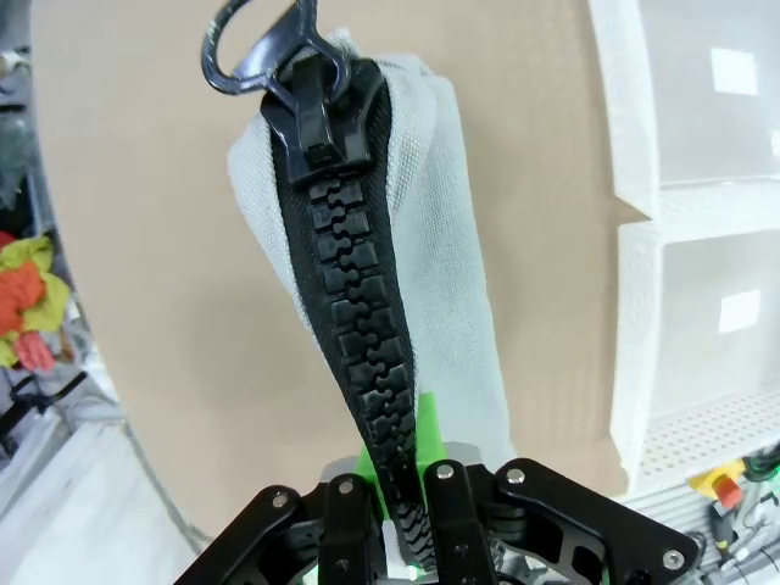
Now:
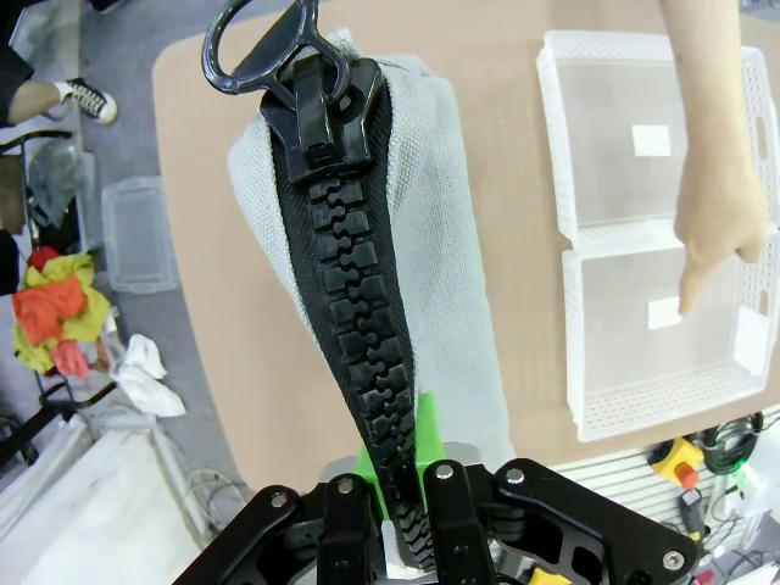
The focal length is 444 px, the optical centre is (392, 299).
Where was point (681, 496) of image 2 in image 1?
[712, 505]
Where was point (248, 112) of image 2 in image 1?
[141, 37]
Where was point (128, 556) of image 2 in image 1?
[109, 558]
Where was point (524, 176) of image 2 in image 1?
[564, 110]
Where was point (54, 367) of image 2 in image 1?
[19, 361]
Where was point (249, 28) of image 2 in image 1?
out of view
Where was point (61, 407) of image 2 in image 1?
[31, 402]
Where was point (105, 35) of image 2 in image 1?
out of view
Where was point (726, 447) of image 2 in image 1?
[765, 452]
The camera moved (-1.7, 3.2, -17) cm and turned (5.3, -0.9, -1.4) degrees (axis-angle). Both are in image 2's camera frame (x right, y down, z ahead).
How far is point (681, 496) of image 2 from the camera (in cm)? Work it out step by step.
In image 1: (712, 505)
Lens distortion: too large to triangulate
Depth ~ 70.6 cm
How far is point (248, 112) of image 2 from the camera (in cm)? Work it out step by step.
In image 1: (141, 37)
Lens distortion: too large to triangulate
Depth ~ 43.2 cm
